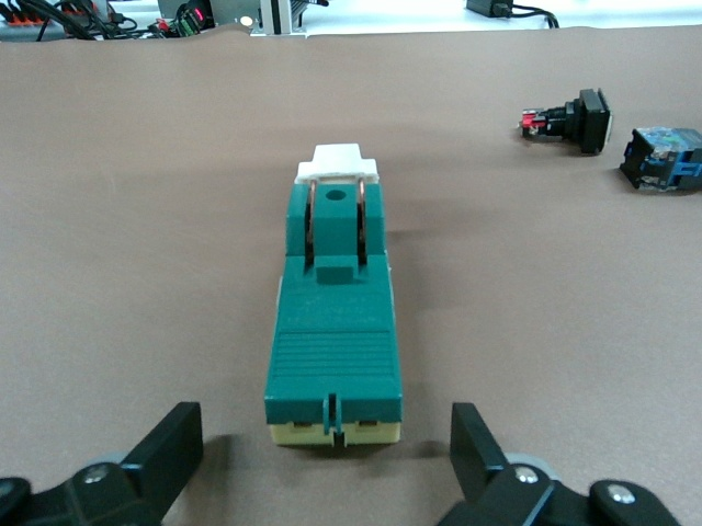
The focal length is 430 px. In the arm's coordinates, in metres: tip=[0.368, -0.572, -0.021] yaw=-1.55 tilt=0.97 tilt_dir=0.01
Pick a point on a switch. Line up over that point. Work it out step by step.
Switch: pixel (335, 318)
Where the gripper would land: (327, 428)
Offset right in the picture: about 0.004 m
Offset up in the picture: about 0.019 m
Picture right, in the arm's axes = (cos(yaw), sin(yaw)) = (cos(-1.55), sin(-1.55)) = (0.021, -1.000)
Picture up, in the arm's axes = (-sin(yaw), cos(yaw)) = (1.000, 0.021)
Move = offset right * picture right + offset up * picture up = 0.004 * (0.021, -1.000) + 0.019 * (1.000, 0.021) = (0.019, -0.004) m
Target = tip + move = (0.368, -0.572) + (0.019, -0.004) = (0.387, -0.576) m
Distance to move = sqrt(0.019^2 + (-0.004)^2) = 0.019 m
Lined up to begin with (within 0.02 m)? 0.019 < 0.02, so yes
